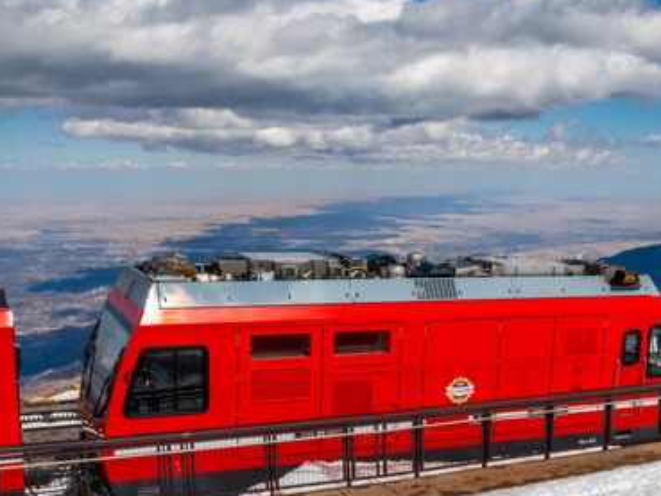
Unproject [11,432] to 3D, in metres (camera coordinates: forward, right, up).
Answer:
(12.22, -4.14, -2.45)

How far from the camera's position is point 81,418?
14553 mm

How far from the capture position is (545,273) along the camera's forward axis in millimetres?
15432

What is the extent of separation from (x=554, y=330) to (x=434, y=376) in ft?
7.93

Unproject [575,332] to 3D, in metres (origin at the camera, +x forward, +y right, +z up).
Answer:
(15.08, 4.34, -1.49)

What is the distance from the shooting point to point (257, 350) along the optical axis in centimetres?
1328

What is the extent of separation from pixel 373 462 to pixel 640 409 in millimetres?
5247

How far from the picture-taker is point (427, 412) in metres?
11.8

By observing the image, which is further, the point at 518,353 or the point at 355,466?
the point at 518,353

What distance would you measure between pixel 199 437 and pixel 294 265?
4030 mm

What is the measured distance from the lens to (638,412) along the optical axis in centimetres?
1517

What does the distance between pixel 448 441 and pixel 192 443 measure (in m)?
4.51

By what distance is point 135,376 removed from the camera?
1255 centimetres

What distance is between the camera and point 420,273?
15.0 m

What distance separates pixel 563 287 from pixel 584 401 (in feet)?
7.32

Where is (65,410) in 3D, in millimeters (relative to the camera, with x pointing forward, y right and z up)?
(17008, -4825, -3039)

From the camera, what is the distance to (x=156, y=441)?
10596mm

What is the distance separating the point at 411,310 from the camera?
14.0 meters

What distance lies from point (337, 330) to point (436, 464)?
2587 millimetres

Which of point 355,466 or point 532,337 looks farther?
point 532,337

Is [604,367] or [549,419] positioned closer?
[549,419]
